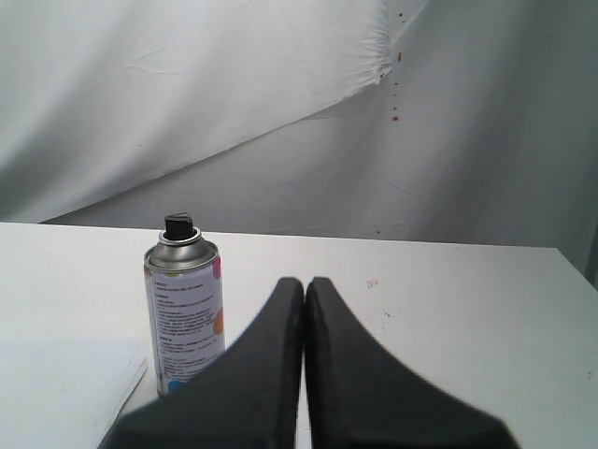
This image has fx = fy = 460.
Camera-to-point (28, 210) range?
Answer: Roughly 101.4 centimetres.
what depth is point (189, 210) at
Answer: Roughly 101.7 centimetres.
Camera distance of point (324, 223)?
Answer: Roughly 101.9 centimetres.
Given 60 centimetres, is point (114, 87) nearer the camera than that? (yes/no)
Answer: No.
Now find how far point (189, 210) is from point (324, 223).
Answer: Roughly 30.0 centimetres.
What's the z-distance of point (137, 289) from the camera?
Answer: Roughly 57.1 centimetres.
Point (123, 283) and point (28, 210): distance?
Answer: Roughly 57.4 centimetres.
